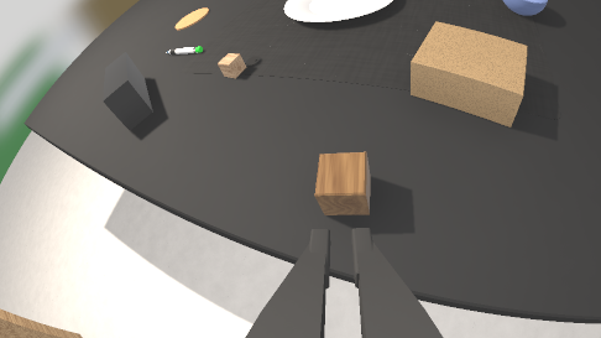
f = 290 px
To face the box at (470, 72) head-on, the hand should translate 0.116 m to the right and 0.068 m up.
Compared with the fingertips, point (532, 100) sits off to the side by 0.206 m to the right.
Right now, the block at (343, 183) is 0.070 m from the gripper tips.
